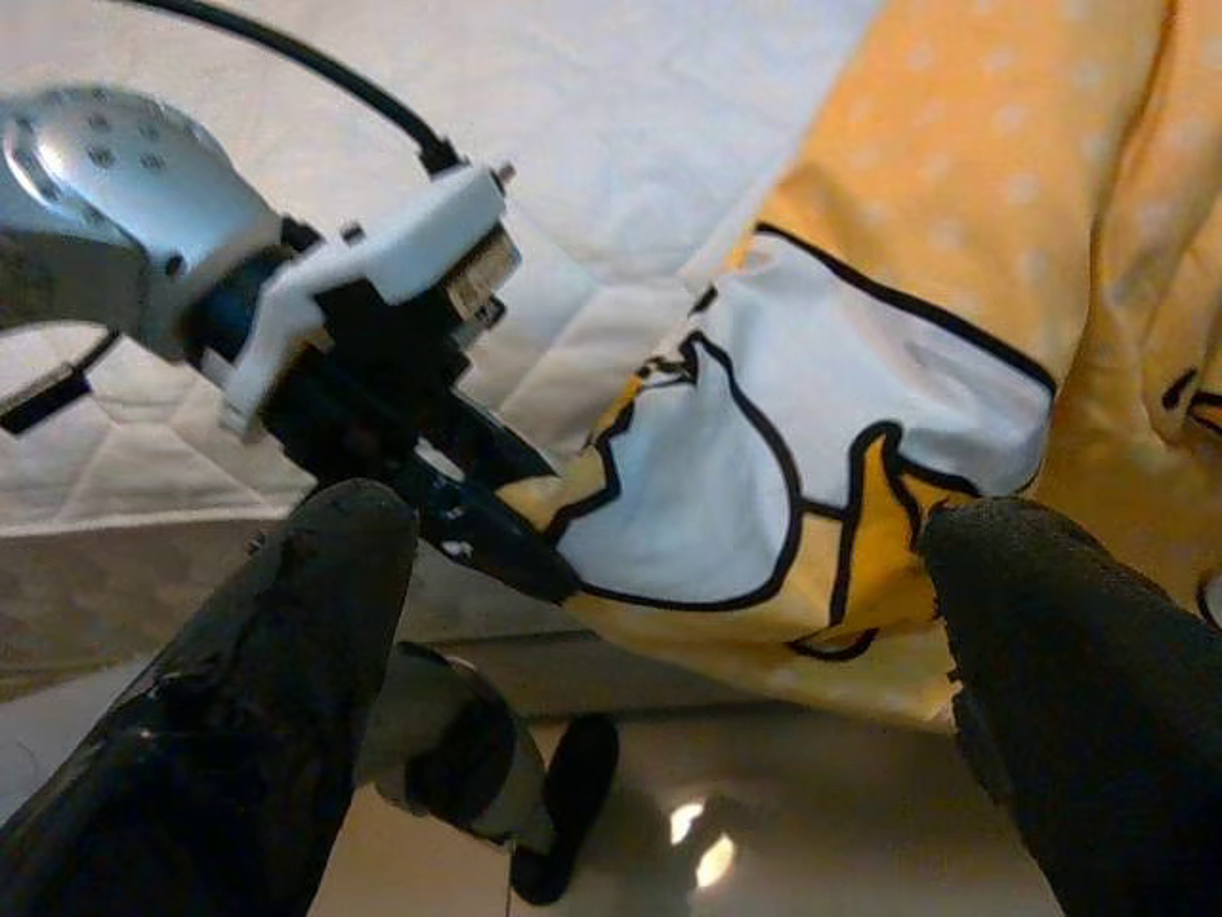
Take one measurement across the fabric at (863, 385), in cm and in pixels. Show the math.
True size ≈ 27.2 cm
Edges: (863, 44), (863, 711)
Apparent size = 711 - 44 = 667 px
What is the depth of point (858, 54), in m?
0.320
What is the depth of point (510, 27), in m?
0.452
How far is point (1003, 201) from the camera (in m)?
0.265
